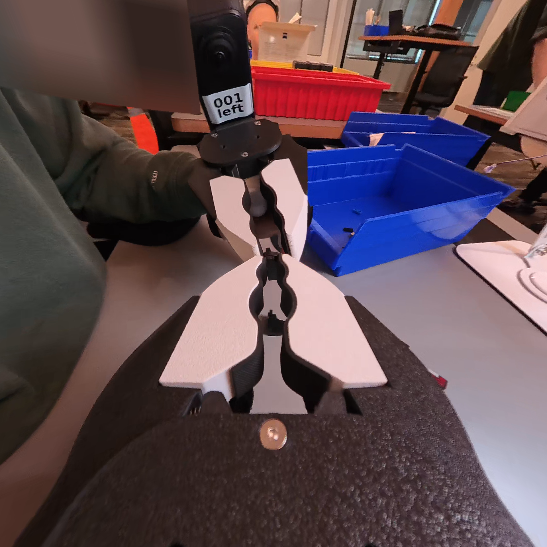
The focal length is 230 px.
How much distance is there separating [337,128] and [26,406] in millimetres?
833

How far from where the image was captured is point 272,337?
0.831 feet

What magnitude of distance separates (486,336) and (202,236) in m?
0.407

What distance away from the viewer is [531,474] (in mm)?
183

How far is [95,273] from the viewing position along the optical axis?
26.2 cm

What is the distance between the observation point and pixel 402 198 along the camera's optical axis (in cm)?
49.1

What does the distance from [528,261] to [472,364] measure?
0.259 m

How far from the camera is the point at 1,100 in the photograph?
0.193m

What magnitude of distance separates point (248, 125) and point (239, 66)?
0.151 feet

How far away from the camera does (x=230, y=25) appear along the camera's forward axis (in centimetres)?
13.7

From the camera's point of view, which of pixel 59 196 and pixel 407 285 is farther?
pixel 407 285

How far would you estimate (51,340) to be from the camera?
7.91 inches

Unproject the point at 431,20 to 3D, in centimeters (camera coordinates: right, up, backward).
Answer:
(312.8, 499.2, -453.6)

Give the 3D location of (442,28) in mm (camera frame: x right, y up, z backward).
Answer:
(1692, 2458, -2304)

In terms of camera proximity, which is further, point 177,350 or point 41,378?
point 41,378

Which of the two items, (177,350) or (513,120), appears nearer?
(177,350)

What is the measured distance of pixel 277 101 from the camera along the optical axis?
0.697m
